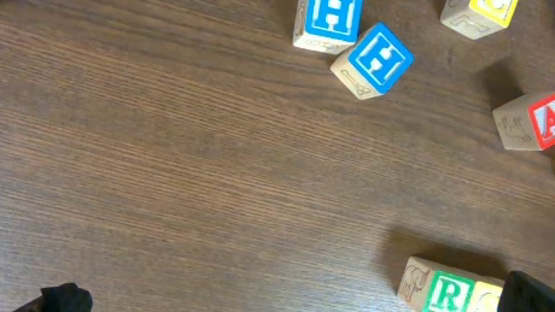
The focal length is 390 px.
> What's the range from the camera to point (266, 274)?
I'd say 246 mm.
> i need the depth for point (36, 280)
It's roughly 221 mm from the lens.
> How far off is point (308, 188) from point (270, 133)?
~43 mm
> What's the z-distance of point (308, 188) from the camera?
Depth: 249 mm.
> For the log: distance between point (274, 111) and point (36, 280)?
They're about 168 mm apart.
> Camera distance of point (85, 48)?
Close to 222 mm.
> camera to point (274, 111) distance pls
The camera is 244 mm from point (274, 111).
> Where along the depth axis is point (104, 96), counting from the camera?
225 mm, roughly.
